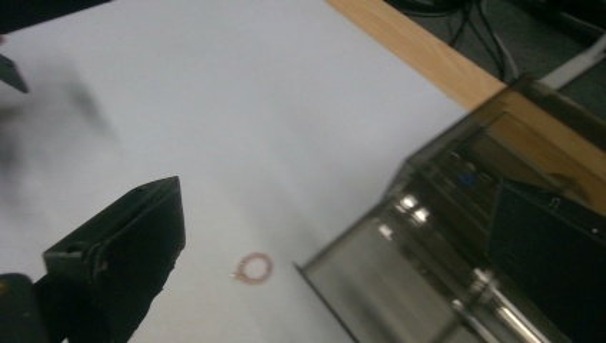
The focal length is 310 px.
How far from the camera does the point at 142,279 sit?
0.224ft

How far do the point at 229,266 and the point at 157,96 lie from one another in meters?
0.211

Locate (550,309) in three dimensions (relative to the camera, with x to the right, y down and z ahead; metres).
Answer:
(0.056, 0.031, 0.069)

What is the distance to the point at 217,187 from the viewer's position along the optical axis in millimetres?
293

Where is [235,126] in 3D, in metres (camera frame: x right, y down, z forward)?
(-0.071, -0.047, 0.329)

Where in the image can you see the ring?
[256,266]

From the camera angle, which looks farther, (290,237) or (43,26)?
(43,26)

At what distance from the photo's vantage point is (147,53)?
1.244 feet

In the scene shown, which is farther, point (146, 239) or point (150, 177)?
point (150, 177)

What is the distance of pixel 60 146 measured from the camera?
12.23 inches

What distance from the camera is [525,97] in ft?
0.772

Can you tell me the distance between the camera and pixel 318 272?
0.256 m

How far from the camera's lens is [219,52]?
1.259ft

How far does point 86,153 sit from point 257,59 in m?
0.213

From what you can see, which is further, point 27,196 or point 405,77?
point 405,77

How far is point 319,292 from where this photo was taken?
24.3 cm

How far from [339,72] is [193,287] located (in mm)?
278

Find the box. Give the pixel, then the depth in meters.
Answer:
(429,236), 0.216 meters

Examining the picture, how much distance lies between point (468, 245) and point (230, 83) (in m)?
0.290
